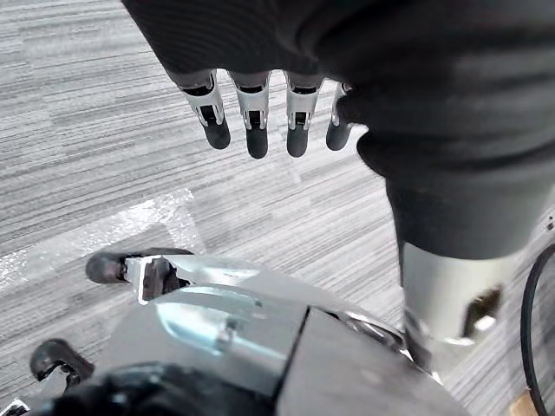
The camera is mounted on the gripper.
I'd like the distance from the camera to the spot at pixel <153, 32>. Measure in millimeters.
87 millimeters
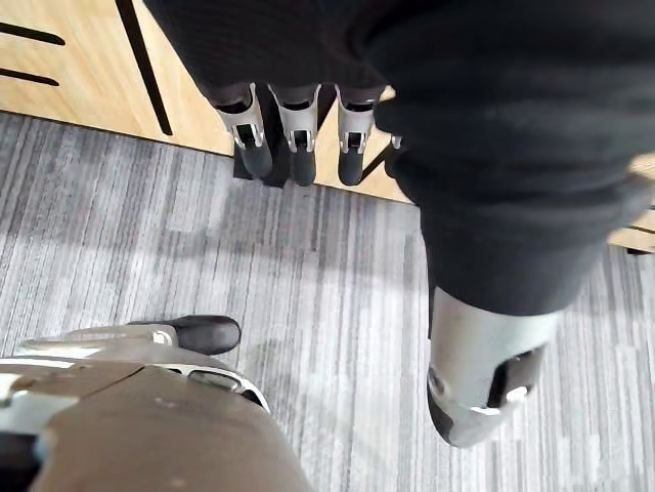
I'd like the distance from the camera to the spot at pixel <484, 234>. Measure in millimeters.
64 millimeters
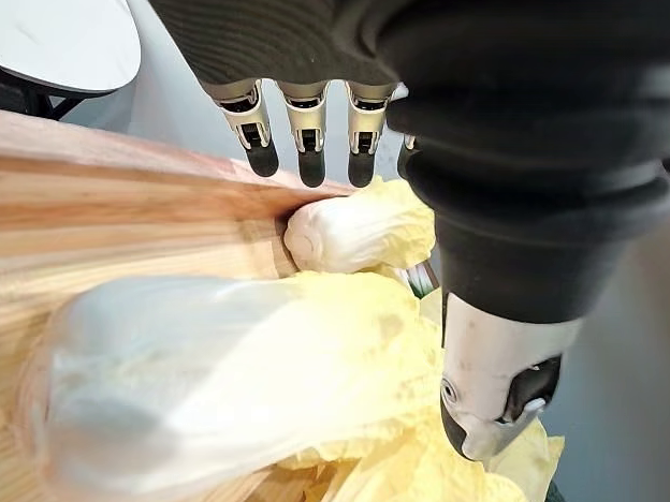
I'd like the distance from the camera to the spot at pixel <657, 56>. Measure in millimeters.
39 millimeters
